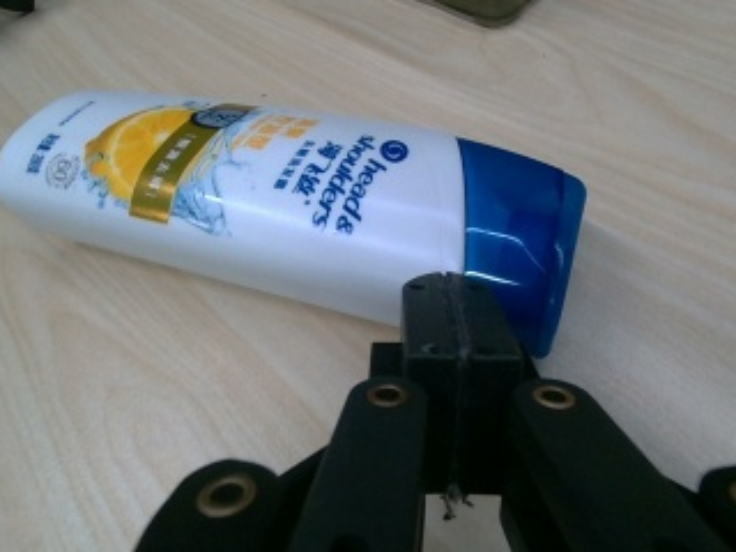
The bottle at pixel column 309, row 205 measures 51mm across.
